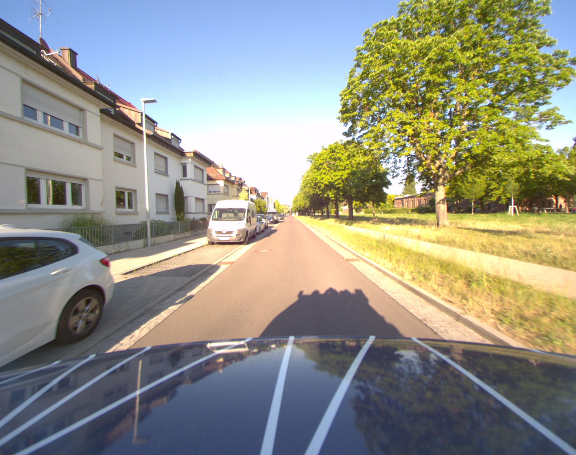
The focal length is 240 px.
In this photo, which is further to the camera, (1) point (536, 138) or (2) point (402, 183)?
(2) point (402, 183)

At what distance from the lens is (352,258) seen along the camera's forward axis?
923cm

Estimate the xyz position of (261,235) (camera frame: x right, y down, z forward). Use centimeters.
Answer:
(-203, 64, 1869)

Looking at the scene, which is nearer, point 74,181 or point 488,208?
point 74,181

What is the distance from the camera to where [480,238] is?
10.8 m

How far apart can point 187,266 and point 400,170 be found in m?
14.4

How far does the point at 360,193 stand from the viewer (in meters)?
22.6

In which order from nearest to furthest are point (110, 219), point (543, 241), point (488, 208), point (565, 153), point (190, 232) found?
point (543, 241), point (110, 219), point (190, 232), point (565, 153), point (488, 208)

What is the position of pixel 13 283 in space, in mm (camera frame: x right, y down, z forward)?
(-2770, 562, 2488)

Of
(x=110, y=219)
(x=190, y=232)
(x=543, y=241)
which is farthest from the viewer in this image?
(x=190, y=232)

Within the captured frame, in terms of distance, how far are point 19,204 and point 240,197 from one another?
35.7 m

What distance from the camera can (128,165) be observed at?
14.7m

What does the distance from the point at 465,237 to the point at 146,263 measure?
13.3 metres

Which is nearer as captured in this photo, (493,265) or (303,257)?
(493,265)

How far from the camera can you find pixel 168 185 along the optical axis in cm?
1955

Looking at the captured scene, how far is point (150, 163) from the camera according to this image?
675 inches

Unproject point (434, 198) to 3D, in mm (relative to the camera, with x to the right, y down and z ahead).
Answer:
(7980, -1589, 12772)

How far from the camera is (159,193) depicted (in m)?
18.4

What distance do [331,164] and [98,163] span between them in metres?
24.6

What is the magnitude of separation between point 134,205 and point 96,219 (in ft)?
21.5

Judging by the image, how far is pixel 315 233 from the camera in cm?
2133

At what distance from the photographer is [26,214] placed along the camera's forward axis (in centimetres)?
824

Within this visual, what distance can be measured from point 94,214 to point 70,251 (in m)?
9.80
